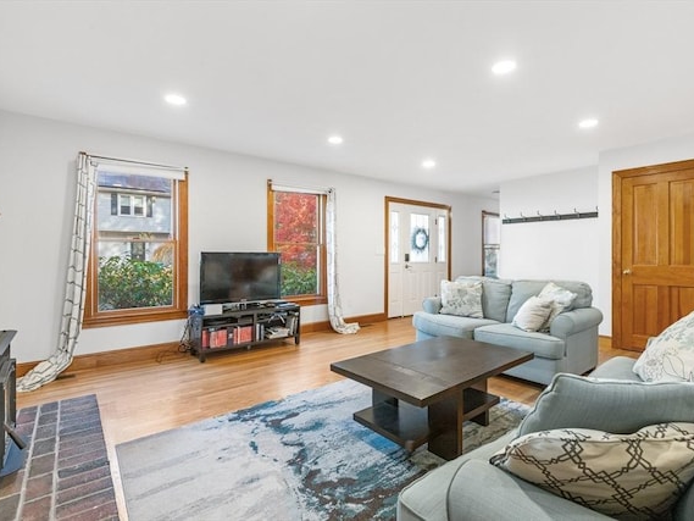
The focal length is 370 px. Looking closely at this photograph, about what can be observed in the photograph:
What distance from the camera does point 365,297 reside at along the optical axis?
5.95m

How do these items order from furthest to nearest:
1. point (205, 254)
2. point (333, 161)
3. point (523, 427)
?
point (333, 161)
point (205, 254)
point (523, 427)

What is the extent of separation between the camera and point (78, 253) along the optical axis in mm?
3553

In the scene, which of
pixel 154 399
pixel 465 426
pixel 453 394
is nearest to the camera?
pixel 453 394

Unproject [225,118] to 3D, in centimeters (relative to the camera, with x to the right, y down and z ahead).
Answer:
(-113, -131, 345)

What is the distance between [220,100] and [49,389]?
279 cm

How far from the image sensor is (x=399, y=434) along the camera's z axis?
2.00 metres

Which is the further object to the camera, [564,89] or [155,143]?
[155,143]

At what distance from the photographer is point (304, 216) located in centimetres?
537

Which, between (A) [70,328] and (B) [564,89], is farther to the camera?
(A) [70,328]

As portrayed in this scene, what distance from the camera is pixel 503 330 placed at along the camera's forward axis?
330cm

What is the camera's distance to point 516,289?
383 centimetres

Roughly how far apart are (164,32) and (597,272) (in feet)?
18.9

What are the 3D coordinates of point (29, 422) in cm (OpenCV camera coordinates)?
(-211, 108, 252)

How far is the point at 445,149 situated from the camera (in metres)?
4.41

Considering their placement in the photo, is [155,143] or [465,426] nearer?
[465,426]

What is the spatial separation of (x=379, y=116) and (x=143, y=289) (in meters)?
3.12

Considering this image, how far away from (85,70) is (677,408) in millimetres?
3504

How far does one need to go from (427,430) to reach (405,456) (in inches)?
7.4

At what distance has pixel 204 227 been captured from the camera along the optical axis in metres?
4.37

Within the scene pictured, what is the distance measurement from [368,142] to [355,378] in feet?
9.32

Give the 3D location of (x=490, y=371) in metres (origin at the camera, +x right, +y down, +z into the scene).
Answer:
(0.85, 0.65, 2.16)

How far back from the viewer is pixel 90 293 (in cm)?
379
